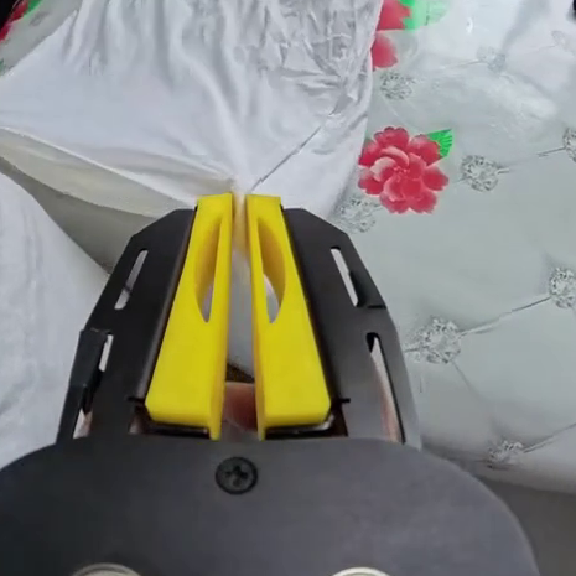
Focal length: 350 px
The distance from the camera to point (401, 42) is 30.1 cm.
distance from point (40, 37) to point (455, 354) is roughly 80.0 cm
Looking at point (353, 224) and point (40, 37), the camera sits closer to point (353, 224).
